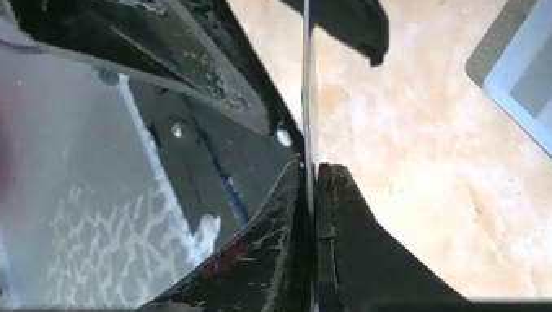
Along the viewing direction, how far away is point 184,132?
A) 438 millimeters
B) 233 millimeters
A) 438 millimeters
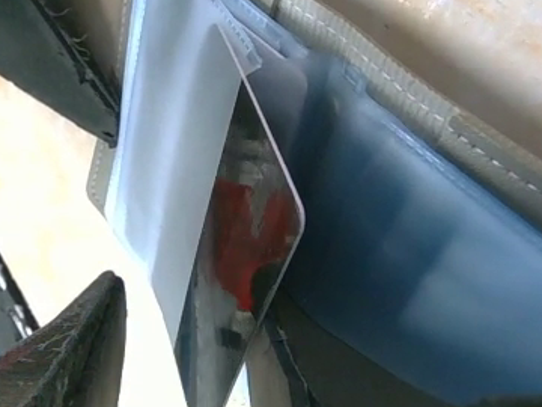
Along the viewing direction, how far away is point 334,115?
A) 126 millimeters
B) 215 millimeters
A) 126 millimeters
